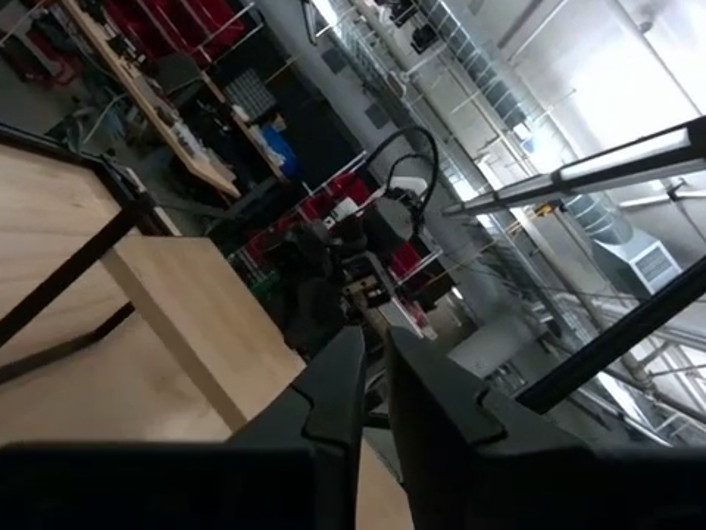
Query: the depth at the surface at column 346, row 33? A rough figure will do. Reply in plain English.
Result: The z-distance from the camera to the surface at column 346, row 33 is 405 cm.
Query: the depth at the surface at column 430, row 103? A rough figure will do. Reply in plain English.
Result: The z-distance from the camera to the surface at column 430, row 103 is 409 cm.
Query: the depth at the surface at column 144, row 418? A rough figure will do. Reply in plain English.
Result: The z-distance from the camera to the surface at column 144, row 418 is 44 cm.
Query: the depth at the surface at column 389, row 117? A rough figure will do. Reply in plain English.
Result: The z-distance from the camera to the surface at column 389, row 117 is 410 cm.
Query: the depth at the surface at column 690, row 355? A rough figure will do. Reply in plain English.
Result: The z-distance from the camera to the surface at column 690, row 355 is 346 cm.
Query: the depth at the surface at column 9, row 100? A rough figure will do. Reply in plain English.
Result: The z-distance from the camera to the surface at column 9, row 100 is 241 cm.
